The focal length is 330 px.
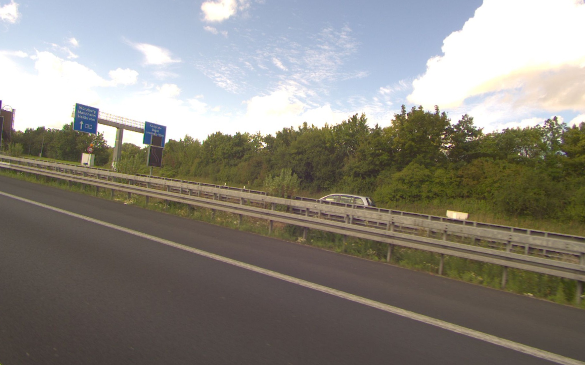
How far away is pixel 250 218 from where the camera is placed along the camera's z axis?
1184cm

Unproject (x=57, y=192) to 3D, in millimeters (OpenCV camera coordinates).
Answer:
(-10541, 436, 14730)

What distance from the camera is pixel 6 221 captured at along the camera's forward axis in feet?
23.8

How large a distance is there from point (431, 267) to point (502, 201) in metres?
26.5

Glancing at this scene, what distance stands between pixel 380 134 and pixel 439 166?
344 inches

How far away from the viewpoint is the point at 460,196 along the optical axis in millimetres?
35141

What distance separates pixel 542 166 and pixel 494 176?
4451 millimetres

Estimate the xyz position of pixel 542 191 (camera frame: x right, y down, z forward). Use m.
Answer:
(21.72, 0.76, 28.18)

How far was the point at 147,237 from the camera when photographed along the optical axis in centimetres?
735

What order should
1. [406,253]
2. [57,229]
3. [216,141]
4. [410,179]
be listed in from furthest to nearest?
[216,141]
[410,179]
[406,253]
[57,229]

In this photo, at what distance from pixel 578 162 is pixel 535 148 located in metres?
5.45

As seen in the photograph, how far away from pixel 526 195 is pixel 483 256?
27.4 meters

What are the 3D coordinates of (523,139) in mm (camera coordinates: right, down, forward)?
(26722, -4825, 37638)

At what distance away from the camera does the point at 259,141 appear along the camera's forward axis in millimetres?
63039

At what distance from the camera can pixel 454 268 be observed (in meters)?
8.33

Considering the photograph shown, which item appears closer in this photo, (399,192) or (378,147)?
(399,192)

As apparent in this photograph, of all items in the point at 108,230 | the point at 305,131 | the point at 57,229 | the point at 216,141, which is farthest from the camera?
the point at 216,141

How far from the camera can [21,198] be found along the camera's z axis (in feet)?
36.5

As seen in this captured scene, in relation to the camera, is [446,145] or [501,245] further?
[446,145]

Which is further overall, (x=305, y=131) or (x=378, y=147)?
(x=305, y=131)

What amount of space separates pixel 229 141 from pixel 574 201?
5477 cm

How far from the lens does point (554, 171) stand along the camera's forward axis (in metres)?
30.7

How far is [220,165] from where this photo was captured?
66557mm
